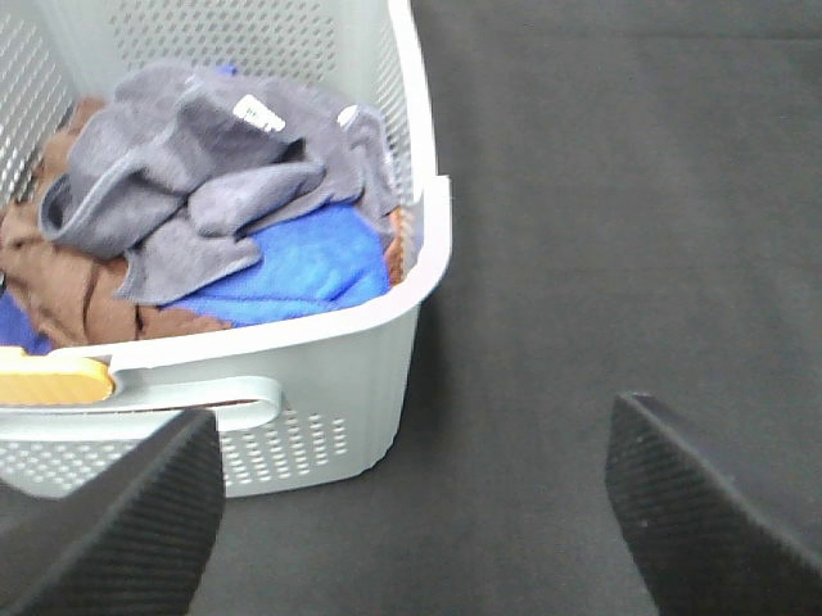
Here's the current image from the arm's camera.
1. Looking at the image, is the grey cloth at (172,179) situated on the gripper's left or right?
left
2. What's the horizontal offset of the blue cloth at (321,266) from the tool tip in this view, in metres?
0.050 to the left
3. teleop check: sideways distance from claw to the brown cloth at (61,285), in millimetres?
195 to the left
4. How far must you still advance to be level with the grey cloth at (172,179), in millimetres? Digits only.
282
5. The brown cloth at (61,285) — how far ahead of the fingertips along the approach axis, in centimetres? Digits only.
24.1
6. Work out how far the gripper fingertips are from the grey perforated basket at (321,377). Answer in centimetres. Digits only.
13.5
